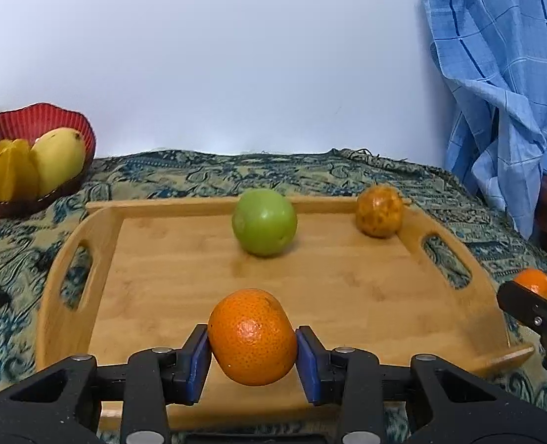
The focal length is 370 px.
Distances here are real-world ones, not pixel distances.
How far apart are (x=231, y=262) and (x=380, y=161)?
16.77 inches

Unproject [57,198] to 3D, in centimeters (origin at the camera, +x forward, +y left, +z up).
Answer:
(42.6, 28.4, 3.5)

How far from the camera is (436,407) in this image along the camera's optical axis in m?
0.068

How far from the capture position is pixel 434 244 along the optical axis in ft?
1.319

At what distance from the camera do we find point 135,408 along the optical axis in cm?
6.8

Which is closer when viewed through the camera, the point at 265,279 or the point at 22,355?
the point at 22,355

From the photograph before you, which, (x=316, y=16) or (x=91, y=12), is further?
(x=316, y=16)

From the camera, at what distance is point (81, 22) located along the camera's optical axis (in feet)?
1.796

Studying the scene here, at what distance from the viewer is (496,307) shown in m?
0.268

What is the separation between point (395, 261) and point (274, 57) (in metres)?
0.487

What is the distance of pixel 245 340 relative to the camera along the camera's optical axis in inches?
5.04

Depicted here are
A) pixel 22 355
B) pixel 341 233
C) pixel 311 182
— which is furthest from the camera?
pixel 311 182

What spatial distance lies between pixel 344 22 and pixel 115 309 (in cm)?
66.7

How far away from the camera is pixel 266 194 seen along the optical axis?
13.07 inches

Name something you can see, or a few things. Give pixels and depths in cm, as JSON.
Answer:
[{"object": "green round fruit", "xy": [265, 222], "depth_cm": 31.9}, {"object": "red bowl", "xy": [10, 123], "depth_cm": 49.0}, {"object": "wooden tray", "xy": [356, 289], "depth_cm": 31.7}, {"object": "mango", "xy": [60, 158], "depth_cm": 42.0}, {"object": "starfruit", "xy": [10, 170], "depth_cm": 36.5}, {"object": "bright orange tangerine", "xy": [252, 336], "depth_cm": 12.9}]

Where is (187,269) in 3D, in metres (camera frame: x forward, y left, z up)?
(0.322, 0.077, -0.042)

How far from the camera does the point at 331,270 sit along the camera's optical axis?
1.111 feet

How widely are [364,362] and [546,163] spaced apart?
0.899 m
